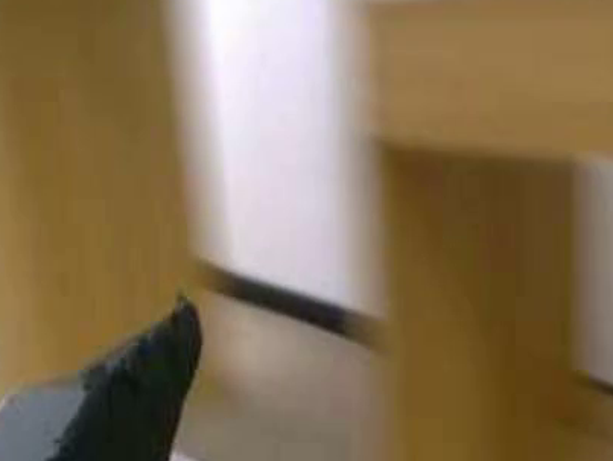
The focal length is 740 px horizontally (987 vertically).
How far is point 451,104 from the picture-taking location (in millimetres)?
546

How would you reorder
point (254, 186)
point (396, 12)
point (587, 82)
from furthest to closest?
point (254, 186) > point (396, 12) > point (587, 82)

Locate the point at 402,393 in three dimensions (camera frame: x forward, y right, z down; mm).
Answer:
(621, 82, 104)

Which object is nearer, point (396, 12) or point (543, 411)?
point (396, 12)

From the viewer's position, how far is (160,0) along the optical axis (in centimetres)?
111.1

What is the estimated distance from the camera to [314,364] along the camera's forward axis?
1.373 metres

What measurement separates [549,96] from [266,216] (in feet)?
3.841

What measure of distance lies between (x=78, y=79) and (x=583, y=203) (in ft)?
2.156

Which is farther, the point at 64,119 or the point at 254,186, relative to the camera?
the point at 254,186

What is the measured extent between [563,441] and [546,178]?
0.233 meters

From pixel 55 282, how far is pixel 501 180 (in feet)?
2.061

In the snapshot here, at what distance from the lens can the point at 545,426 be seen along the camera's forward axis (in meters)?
0.772

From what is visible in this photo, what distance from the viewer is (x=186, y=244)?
117.1 centimetres

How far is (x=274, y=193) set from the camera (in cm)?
158.9

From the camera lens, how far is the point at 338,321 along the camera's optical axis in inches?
58.78

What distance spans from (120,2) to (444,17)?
643mm

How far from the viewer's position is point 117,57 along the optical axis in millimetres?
1076

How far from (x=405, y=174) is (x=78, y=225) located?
0.590 metres

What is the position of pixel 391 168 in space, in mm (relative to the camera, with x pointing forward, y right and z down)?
(599, 70, -38)

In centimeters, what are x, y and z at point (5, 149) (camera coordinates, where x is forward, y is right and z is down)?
(99.7, -36.0, -7.0)

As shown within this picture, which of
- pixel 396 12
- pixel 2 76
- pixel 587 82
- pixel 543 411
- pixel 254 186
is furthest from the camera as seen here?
pixel 254 186

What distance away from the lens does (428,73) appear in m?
0.558

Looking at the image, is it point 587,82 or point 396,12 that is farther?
point 396,12
